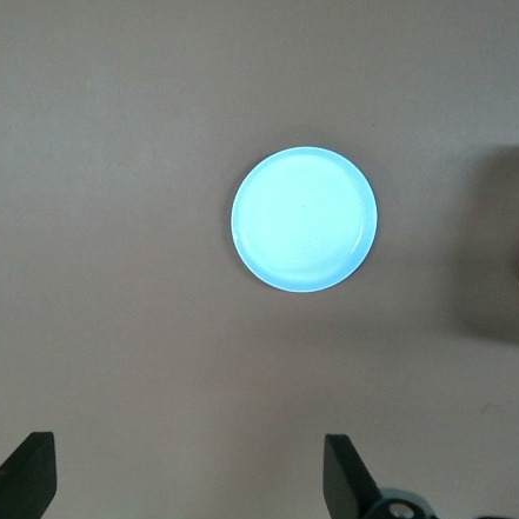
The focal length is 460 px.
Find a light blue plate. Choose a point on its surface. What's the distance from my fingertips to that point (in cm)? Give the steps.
Where the fingertips would meet: at (189, 460), depth ≈ 16.4 cm
Light blue plate: at (304, 206), depth ≈ 59.0 cm
Ahead = object depth − fingertip depth = 59.0 − 16.4 = 42.6 cm
Right of the fingertips ≈ 12.2 cm
Down from the fingertips ≈ -16.7 cm
Straight-line distance = √(ahead² + right² + down²) = √(42.6² + 12.2² + (-16.7)²) = 47.4 cm
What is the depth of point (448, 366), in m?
0.628
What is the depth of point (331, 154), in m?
0.564
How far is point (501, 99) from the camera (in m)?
0.557
